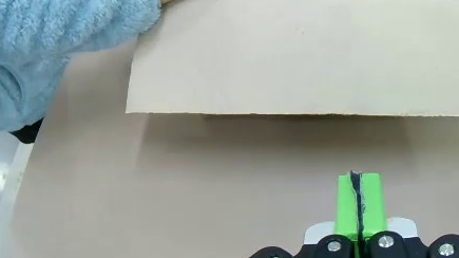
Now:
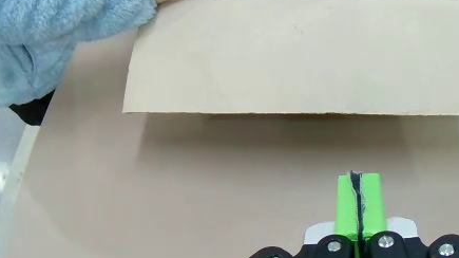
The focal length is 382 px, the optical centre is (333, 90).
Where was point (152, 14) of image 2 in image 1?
[154, 14]
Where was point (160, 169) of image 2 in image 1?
[162, 169]
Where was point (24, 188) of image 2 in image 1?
[26, 188]
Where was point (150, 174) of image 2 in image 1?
[152, 175]
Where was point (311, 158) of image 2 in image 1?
[313, 158]
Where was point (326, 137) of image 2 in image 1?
[327, 138]
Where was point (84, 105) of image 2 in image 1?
[86, 105]
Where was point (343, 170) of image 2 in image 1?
[344, 170]
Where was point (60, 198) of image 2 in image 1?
[62, 198]
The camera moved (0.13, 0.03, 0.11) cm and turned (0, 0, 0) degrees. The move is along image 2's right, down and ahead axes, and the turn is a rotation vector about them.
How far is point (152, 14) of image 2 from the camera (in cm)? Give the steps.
Match in image 1: (154, 14)
Lens distortion: too large to triangulate
Estimated depth ≈ 34.5 cm
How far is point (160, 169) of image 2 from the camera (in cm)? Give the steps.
Match in image 1: (162, 169)
Lens distortion: too large to triangulate
Estimated depth ≈ 36.6 cm
